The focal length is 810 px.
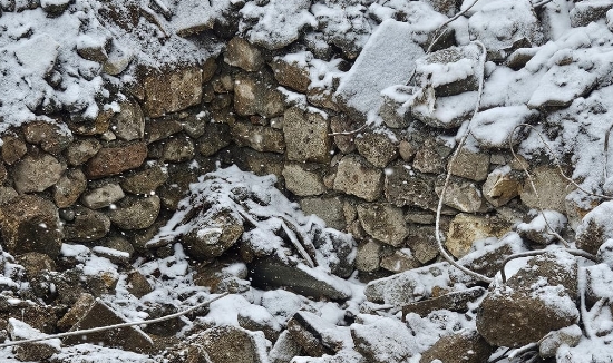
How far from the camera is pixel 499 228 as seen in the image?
388cm

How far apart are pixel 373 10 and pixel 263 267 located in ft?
5.01

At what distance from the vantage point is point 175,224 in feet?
14.4

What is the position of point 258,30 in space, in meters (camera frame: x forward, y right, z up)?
(4.40, -0.26, 0.82)

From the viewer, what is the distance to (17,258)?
3.68 metres

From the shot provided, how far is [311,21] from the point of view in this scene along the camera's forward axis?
437 centimetres

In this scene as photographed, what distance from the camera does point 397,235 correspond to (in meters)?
4.18

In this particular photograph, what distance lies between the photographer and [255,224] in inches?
165

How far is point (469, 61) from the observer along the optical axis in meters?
3.93

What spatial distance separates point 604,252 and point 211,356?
58.9 inches

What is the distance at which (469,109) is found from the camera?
3897 millimetres

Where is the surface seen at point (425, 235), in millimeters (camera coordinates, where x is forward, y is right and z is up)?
(4109, 599, -273)

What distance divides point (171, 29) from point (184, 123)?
1.72ft

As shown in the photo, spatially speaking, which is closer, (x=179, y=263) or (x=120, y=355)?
(x=120, y=355)

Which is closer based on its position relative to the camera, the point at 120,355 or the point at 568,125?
the point at 120,355

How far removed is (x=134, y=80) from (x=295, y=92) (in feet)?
2.83

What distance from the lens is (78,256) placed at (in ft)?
12.8

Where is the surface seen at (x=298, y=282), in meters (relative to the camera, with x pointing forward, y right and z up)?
(4.07, -0.04, -0.50)

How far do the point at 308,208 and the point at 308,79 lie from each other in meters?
0.71

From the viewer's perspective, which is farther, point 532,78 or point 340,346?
point 532,78

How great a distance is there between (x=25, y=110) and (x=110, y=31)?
69 centimetres
